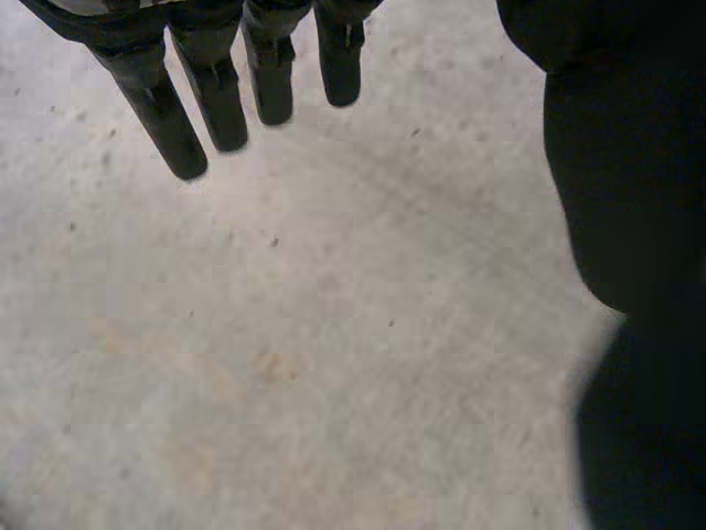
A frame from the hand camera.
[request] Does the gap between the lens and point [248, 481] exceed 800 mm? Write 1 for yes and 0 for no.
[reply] 0
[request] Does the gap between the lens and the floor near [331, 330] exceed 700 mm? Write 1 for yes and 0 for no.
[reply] 0
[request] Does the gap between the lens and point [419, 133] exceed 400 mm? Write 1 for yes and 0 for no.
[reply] 1
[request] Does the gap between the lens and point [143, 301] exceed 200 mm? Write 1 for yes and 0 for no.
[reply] 1
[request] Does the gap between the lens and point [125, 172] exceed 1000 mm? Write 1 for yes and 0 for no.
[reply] 0
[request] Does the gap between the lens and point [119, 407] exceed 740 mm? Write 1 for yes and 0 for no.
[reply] 0
